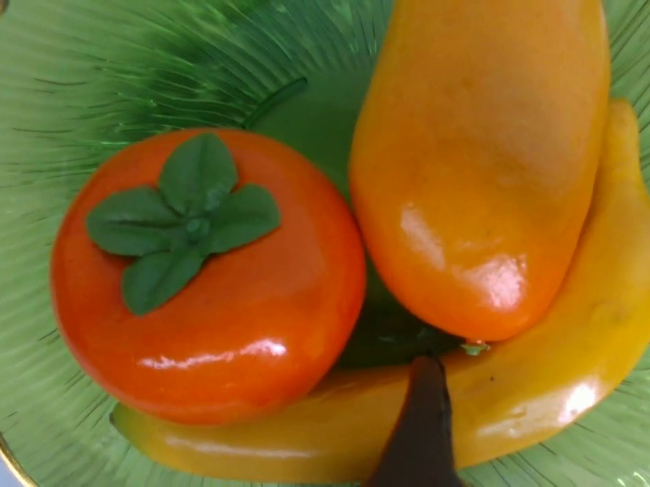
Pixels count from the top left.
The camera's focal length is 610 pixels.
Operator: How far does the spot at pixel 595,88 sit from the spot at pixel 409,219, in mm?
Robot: 58
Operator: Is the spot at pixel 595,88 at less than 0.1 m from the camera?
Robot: no
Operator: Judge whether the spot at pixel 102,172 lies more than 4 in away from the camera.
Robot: yes
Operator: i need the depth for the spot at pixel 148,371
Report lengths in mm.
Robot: 152
